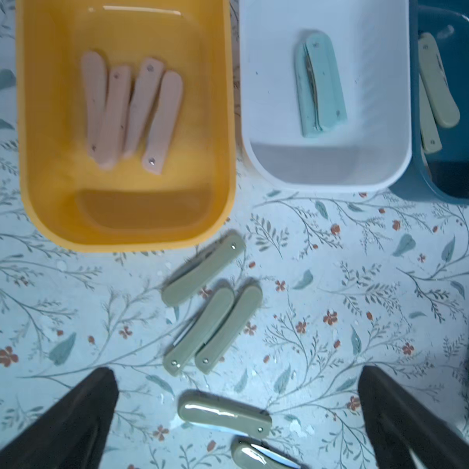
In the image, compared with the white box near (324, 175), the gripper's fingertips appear lower.
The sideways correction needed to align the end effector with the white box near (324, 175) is 9.0 cm to the right.
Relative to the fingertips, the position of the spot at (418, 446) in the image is lower.
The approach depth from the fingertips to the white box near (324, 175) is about 22.7 cm.
